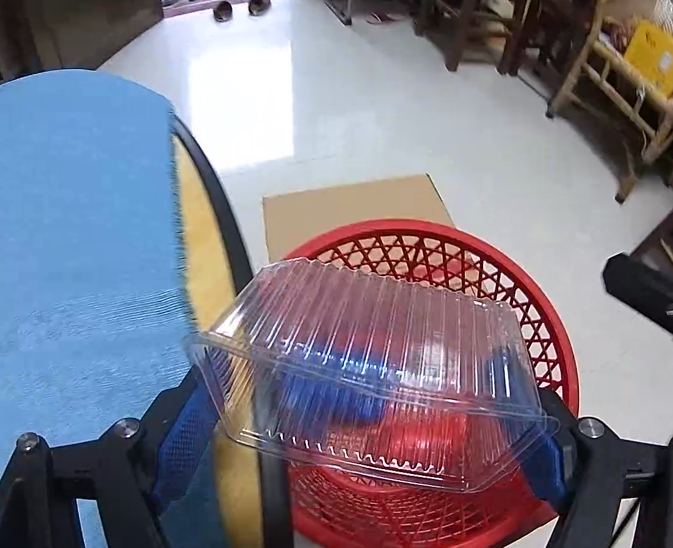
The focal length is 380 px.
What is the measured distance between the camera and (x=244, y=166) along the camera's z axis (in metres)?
1.099

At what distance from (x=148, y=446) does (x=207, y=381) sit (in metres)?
0.030

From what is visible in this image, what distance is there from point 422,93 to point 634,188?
1015 mm

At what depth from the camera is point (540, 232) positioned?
1023mm

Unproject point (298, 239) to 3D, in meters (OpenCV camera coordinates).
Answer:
(-0.043, -0.039, 0.420)

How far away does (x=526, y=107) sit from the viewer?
138.3cm

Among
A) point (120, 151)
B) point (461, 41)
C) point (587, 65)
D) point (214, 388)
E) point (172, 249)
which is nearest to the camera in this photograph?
point (214, 388)

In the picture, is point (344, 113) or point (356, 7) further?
point (356, 7)

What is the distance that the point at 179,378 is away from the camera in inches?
6.52

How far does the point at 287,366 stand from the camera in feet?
0.287

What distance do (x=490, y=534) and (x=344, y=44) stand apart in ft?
6.058

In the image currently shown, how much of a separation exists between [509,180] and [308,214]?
0.949 metres

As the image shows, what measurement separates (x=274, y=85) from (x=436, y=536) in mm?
1493

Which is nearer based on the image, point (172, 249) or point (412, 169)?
point (172, 249)

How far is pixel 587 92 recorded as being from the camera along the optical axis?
4.120 ft

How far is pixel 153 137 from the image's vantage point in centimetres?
25.5

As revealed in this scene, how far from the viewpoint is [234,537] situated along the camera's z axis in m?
0.131

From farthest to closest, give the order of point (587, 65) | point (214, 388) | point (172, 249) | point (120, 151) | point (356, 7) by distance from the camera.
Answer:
point (356, 7) → point (587, 65) → point (120, 151) → point (172, 249) → point (214, 388)

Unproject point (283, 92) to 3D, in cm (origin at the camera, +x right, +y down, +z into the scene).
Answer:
(-21.2, -69.0, 130.8)

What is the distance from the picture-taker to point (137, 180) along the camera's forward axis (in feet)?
0.757

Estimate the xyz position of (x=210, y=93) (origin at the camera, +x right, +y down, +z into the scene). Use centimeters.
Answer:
(-50.5, -70.3, 129.8)

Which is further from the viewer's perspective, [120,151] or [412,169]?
[412,169]

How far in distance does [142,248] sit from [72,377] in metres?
0.088
